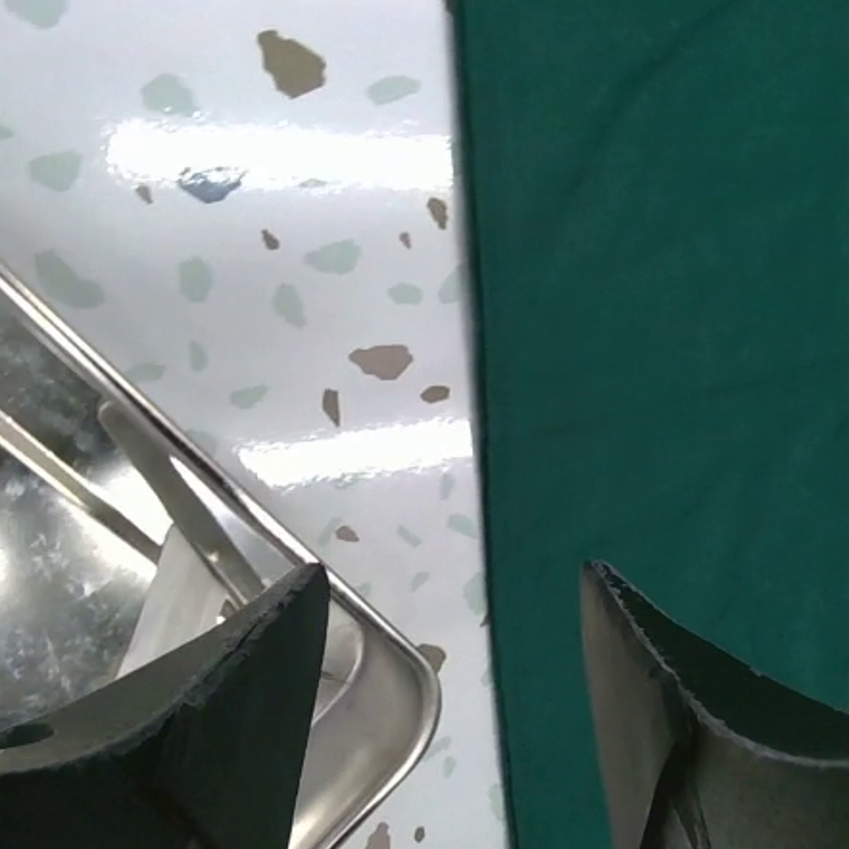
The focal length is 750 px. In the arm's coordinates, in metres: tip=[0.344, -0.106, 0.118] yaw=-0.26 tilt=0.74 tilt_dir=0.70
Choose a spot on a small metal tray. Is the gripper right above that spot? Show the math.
Small metal tray: pixel (20, 619)
Spot straight below the gripper: (313, 448)
Error right in the picture ≈ -0.086 m
Error up in the picture ≈ -0.038 m
Picture right, in the arm's axes = (cos(yaw), sin(yaw)) = (cos(-0.26), sin(-0.26)) = (0.966, -0.257)
Picture up, in the arm's axes = (-sin(yaw), cos(yaw)) = (0.257, 0.966)
Move = error right × picture right + error up × picture up = -0.086 × (0.966, -0.257) + (-0.038) × (0.257, 0.966) = (-0.093, -0.015) m
New position = tip + move = (0.344, -0.106) + (-0.093, -0.015) = (0.251, -0.121) m
Length of the move = √((-0.093)² + (-0.015)²) = 0.094 m
Lined up (within 0.02 m)? 0.094 ≥ 0.02, so no
